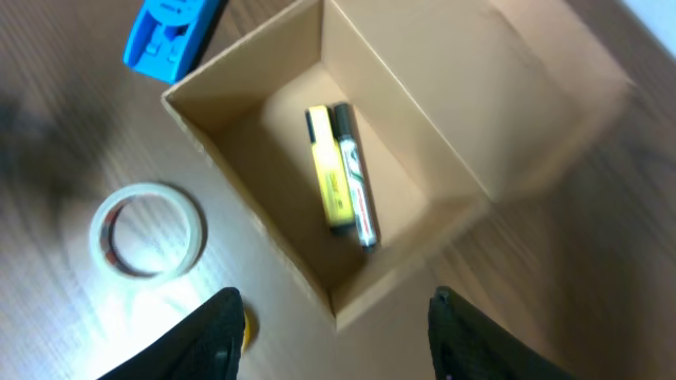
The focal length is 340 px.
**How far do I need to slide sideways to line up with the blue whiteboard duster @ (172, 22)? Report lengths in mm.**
left by 150

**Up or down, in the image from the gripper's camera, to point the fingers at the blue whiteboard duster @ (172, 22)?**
up

